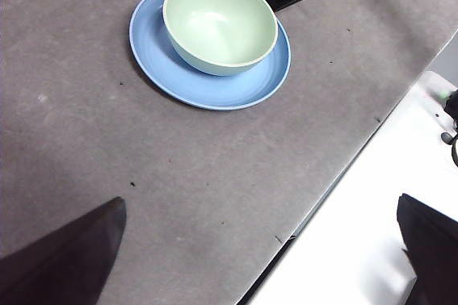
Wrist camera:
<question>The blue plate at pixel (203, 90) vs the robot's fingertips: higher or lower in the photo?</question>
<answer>Higher</answer>
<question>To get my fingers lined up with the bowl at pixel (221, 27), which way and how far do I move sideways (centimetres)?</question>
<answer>Left 5.7 cm</answer>
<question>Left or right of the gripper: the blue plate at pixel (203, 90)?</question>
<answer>Left</answer>
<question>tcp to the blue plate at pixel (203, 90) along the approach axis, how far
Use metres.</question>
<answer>0.318 m</answer>
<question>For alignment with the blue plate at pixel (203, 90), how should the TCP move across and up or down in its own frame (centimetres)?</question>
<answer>Left 7.2 cm / down 5.3 cm</answer>
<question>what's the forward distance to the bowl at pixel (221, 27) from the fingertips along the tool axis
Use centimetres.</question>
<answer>40.7 cm</answer>
